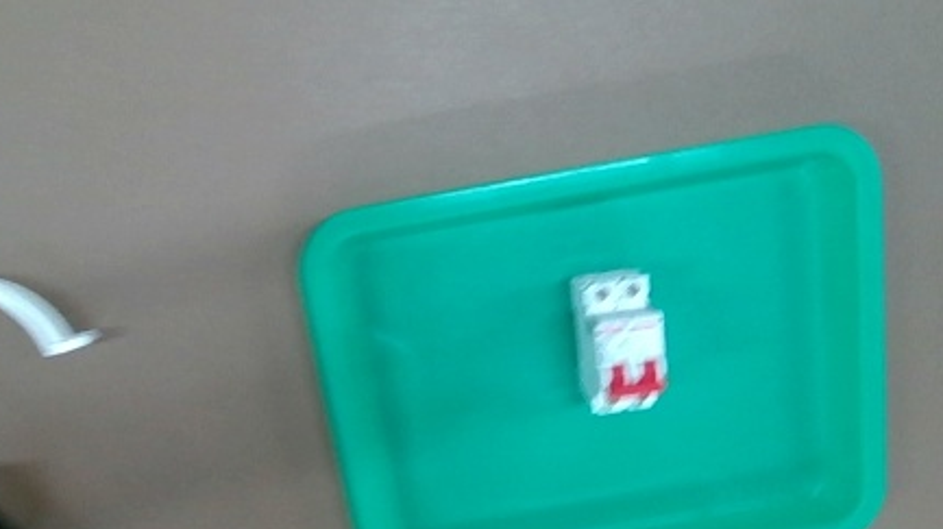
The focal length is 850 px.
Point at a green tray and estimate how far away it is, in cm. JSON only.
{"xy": [380, 488], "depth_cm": 52.4}
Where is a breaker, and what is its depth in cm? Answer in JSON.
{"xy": [617, 342], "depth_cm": 45.3}
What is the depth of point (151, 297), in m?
0.50
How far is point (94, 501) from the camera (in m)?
0.54
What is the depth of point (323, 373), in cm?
49.5
